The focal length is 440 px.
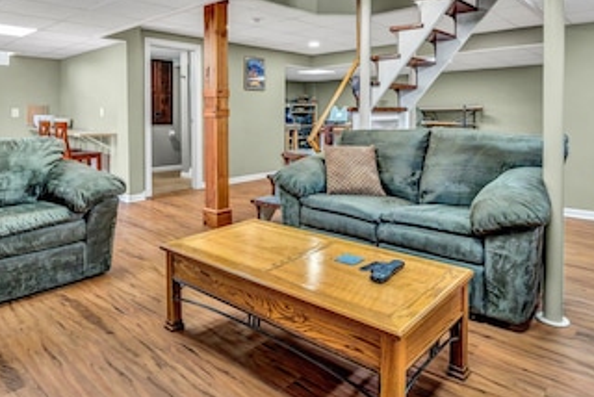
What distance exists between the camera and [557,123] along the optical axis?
2.39m

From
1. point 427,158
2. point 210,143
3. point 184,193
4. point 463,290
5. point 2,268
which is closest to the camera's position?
point 463,290

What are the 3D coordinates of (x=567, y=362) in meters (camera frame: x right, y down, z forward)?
(1.22, 0.71, 2.17)

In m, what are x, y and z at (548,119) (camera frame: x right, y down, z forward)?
(1.41, -0.46, 2.43)

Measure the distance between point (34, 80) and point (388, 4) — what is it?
5.72 m

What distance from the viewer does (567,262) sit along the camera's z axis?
3.51 metres

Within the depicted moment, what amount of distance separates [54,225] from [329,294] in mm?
1979

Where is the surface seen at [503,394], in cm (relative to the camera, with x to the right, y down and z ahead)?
(83, 75, 194)

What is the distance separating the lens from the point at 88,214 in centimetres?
296

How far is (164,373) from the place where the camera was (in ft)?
6.71

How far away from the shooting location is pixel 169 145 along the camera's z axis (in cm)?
826

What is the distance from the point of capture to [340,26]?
17.0ft

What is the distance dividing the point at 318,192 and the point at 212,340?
1470 millimetres

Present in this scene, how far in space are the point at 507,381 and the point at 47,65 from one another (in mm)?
7558

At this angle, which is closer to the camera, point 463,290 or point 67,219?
point 463,290

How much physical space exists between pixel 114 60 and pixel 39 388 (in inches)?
183

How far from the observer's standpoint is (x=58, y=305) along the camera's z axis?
2.71 meters

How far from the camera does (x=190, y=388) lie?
195cm

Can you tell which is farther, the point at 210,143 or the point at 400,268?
the point at 210,143

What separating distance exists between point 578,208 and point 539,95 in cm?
230

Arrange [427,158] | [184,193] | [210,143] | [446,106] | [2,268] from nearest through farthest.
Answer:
[2,268] < [427,158] < [210,143] < [184,193] < [446,106]

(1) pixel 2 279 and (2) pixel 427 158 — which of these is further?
(2) pixel 427 158

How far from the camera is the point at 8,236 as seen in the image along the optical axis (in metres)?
2.61
